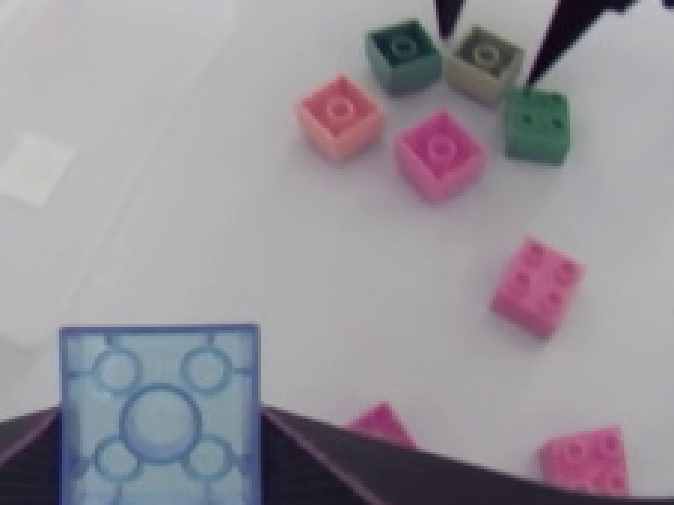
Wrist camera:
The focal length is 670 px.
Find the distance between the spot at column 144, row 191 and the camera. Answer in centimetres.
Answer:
approx. 33.0 centimetres
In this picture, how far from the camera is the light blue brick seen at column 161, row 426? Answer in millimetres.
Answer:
approx. 97 millimetres
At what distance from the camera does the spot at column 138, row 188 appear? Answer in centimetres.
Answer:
approx. 33.1 centimetres
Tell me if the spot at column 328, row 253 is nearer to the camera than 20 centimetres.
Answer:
nope
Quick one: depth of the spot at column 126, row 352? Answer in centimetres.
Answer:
approx. 9.8 centimetres
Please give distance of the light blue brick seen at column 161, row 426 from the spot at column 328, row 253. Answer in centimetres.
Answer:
approx. 21.7 centimetres
